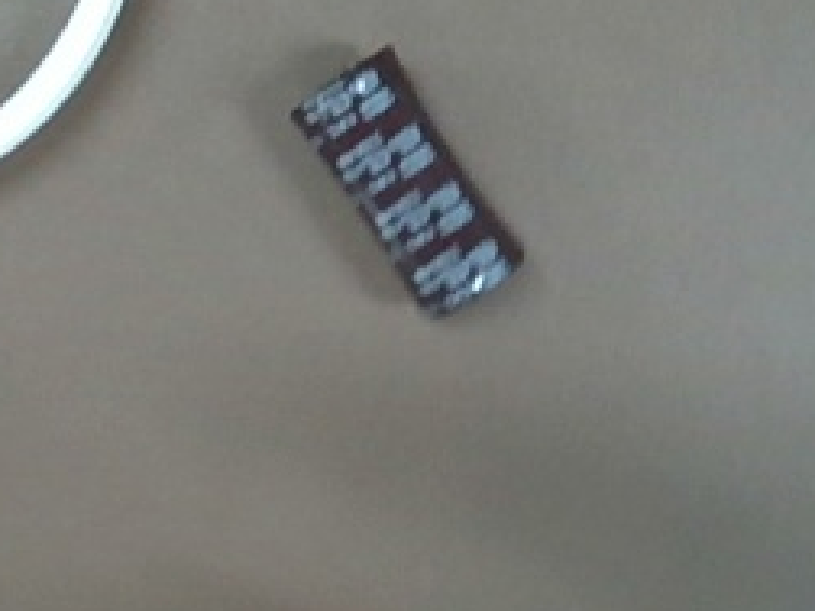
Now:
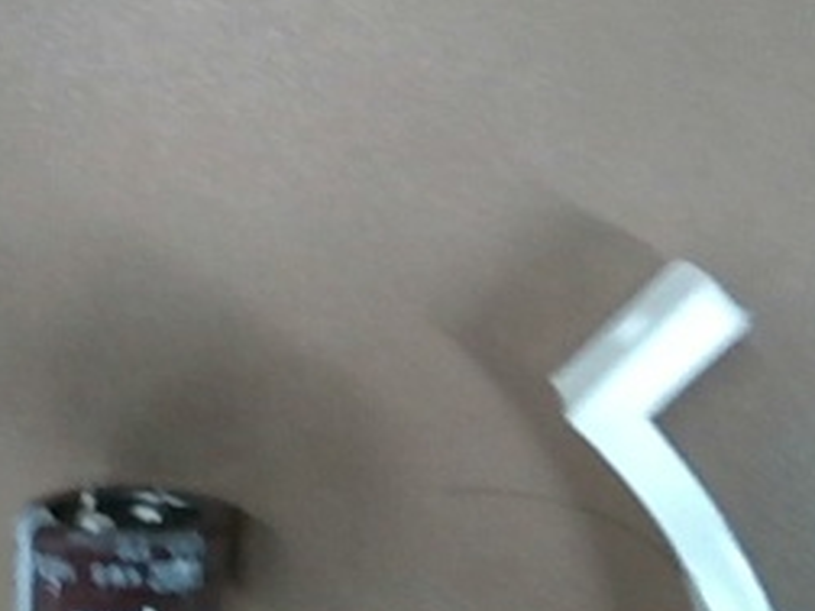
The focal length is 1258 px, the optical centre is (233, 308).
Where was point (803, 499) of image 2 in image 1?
out of view
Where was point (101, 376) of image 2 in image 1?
out of view
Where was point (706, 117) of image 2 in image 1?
out of view
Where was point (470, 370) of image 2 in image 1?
out of view
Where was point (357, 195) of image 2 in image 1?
out of view
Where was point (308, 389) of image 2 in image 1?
out of view
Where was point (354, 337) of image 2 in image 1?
out of view
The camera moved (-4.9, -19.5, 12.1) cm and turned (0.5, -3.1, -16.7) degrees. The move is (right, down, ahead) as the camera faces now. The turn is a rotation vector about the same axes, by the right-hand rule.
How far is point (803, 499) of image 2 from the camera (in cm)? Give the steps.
In image 1: out of view, so can't triangulate
Depth ≈ 18.3 cm
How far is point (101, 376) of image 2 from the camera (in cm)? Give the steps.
In image 1: out of view, so can't triangulate
Depth ≈ 19.2 cm
